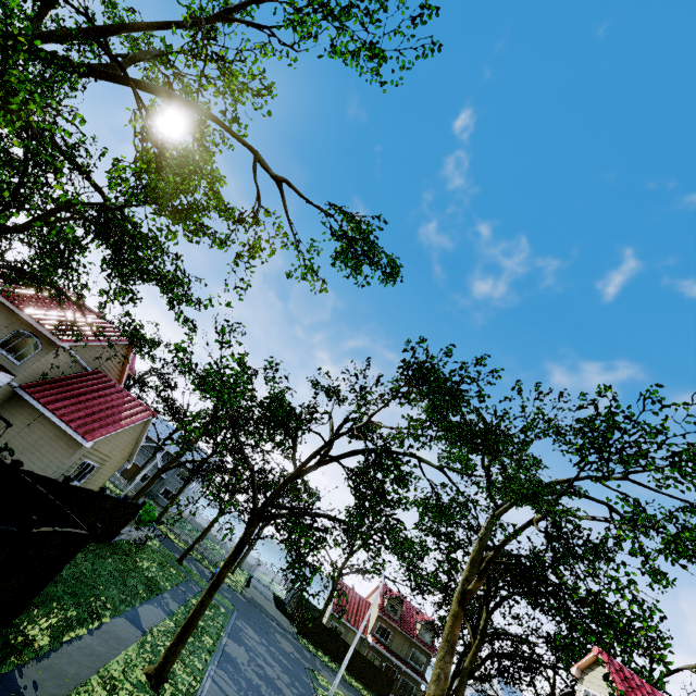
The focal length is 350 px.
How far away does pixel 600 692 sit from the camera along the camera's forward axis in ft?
49.2

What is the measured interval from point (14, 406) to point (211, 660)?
54.7 feet

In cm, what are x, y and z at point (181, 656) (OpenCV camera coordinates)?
(-660, 1218, 1375)

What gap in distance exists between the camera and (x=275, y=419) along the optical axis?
15.4 metres

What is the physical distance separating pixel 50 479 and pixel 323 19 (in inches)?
774

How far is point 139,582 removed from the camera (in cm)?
1714

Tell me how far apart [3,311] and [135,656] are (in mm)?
20014

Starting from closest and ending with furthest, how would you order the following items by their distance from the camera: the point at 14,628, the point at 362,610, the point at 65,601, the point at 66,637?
the point at 14,628 < the point at 66,637 < the point at 65,601 < the point at 362,610

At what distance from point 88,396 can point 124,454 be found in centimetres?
475

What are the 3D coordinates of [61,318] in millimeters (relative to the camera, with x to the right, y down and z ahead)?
(-17897, -1868, 21734)

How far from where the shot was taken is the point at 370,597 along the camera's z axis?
49.9m

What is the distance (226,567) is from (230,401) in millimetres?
6733

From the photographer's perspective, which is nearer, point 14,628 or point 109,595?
point 14,628

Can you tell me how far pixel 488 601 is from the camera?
30.9 m

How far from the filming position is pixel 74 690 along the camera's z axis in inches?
326

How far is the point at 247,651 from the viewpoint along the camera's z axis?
66.7ft

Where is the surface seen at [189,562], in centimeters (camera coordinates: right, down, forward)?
(-1434, 1946, 3153)

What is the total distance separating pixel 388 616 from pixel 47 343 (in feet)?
156

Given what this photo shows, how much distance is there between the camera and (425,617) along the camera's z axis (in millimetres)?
45719

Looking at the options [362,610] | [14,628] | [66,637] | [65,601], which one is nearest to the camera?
[14,628]

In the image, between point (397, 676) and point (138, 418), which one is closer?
point (138, 418)

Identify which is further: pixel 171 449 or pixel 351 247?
pixel 171 449

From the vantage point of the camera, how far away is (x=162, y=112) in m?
21.6
